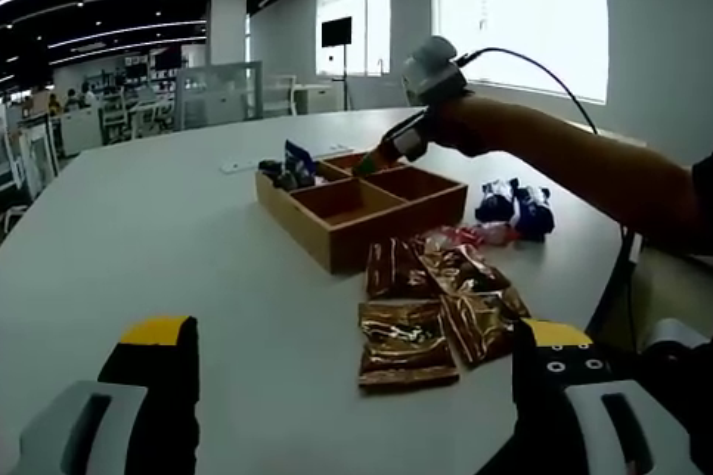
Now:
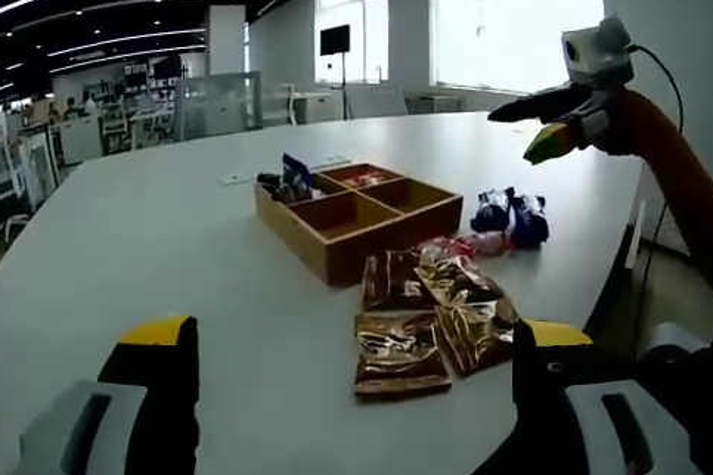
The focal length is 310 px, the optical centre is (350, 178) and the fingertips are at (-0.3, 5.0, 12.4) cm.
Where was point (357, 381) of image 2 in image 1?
[362, 372]
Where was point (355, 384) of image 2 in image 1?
[359, 375]
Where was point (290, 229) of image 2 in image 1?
[292, 216]
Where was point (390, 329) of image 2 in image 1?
[396, 318]
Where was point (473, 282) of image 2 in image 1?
[479, 271]
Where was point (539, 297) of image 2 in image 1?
[545, 288]
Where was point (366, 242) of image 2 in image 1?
[370, 230]
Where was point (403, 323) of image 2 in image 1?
[409, 312]
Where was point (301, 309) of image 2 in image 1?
[304, 297]
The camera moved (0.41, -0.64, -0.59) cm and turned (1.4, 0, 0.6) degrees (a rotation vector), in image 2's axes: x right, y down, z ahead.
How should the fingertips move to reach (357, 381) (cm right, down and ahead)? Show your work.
Same point in image 1: (362, 372)
Lens distortion: too large to triangulate
Depth by eye ~ 16.9 cm
Right of the camera ~ 0.5 cm
Down from the camera ~ 13.1 cm
Offset = (right, down, depth) - fingertips = (0.5, 13.1, 16.9) - (-0.3, 5.0, 12.4) = (0.8, 8.1, 4.5) cm
Would the fingertips close on that exact spot? no
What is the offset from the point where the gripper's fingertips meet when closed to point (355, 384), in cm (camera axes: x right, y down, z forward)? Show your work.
Same point in image 1: (359, 375)
Lens distortion: too large to triangulate
Depth by eye ~ 16.7 cm
Right of the camera ~ 0.3 cm
Down from the camera ~ 13.2 cm
Offset = (right, down, depth) - fingertips = (0.3, 13.2, 16.7) - (-0.3, 5.0, 12.4) = (0.6, 8.2, 4.3) cm
Would the fingertips close on that exact spot? no
